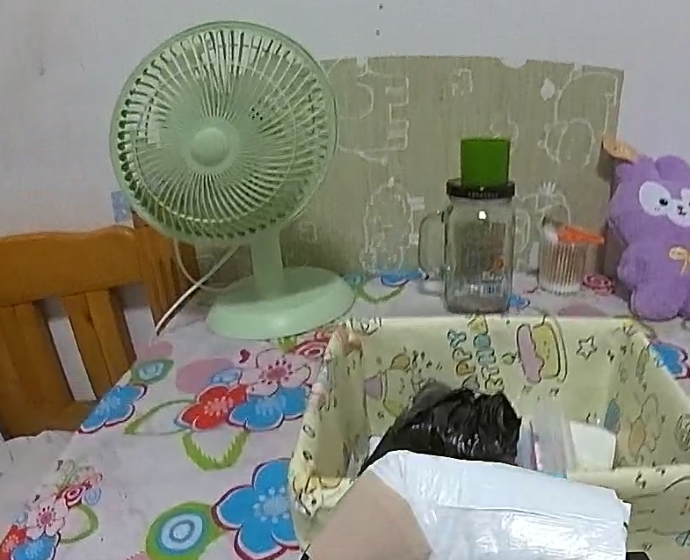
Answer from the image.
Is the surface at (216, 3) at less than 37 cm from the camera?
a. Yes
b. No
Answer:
b
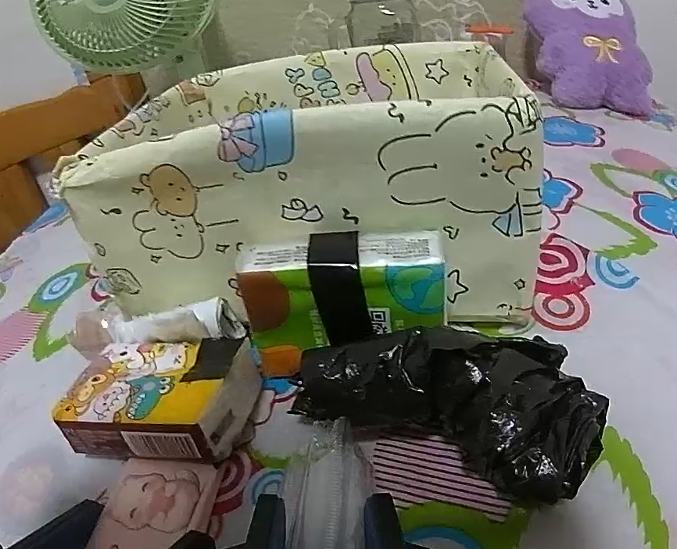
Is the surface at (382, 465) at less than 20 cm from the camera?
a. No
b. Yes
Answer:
b
